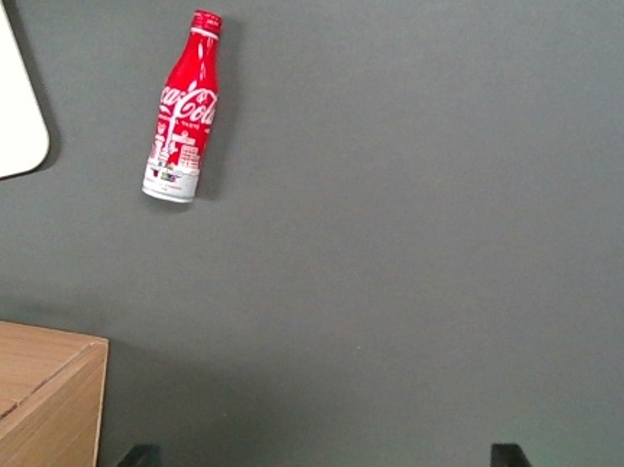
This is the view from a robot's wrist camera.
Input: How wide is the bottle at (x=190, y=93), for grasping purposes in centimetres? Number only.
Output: 5.1
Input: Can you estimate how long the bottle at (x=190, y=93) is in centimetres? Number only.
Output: 19.1
